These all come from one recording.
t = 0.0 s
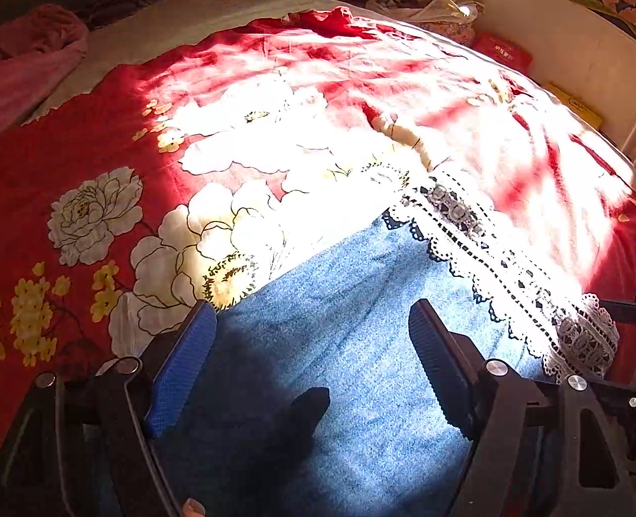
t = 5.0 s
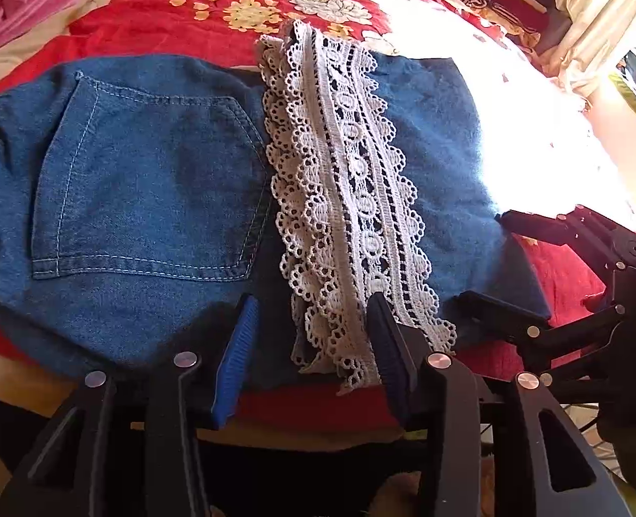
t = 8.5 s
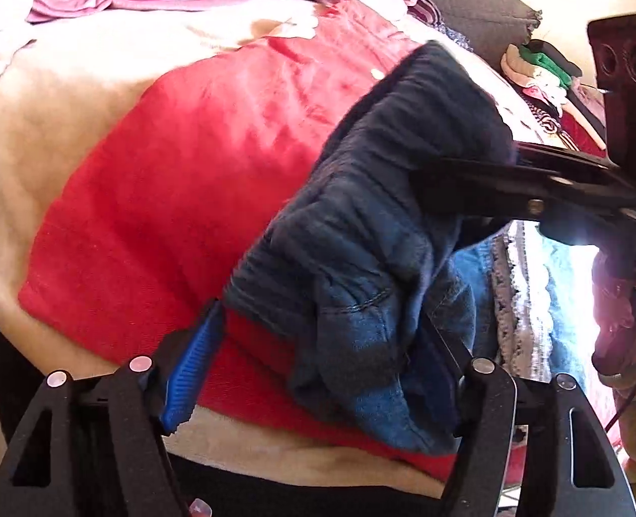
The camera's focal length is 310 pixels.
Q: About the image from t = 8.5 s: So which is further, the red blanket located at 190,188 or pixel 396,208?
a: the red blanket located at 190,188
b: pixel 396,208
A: a
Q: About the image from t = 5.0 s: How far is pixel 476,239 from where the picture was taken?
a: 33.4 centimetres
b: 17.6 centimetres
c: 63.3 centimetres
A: b
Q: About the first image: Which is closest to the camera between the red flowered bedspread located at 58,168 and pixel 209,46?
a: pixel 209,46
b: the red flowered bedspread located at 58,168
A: b
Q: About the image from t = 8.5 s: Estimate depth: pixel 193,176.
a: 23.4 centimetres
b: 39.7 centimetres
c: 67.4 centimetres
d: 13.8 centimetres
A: d
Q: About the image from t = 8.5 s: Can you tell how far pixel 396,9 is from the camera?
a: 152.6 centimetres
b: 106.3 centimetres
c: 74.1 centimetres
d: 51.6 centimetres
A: c
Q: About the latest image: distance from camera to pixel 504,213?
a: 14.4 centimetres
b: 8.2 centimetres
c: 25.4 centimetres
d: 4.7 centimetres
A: b
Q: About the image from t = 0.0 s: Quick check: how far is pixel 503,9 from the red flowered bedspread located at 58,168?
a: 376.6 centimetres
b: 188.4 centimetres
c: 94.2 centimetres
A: b
